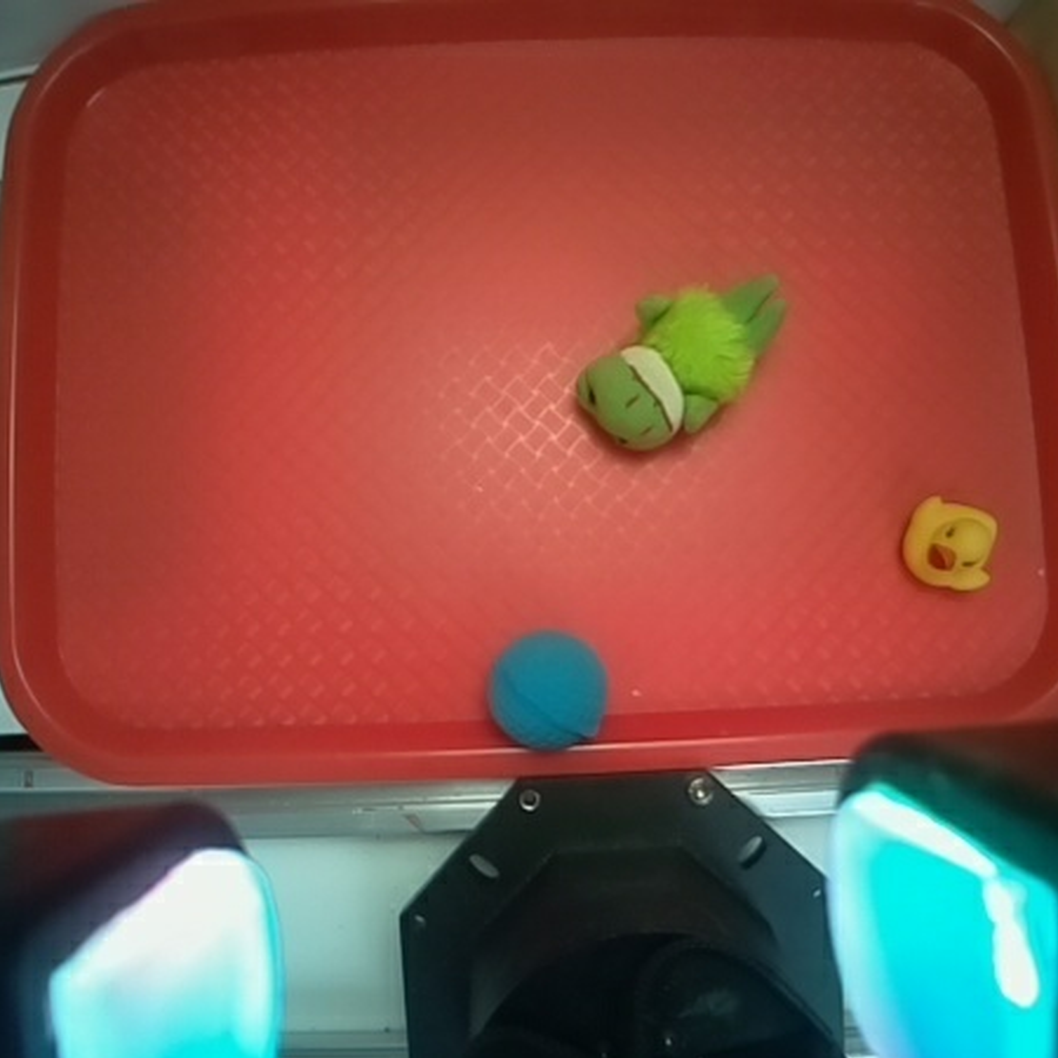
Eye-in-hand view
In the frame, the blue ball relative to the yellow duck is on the left.
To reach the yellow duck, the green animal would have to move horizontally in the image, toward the right.
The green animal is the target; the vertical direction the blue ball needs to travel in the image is up.
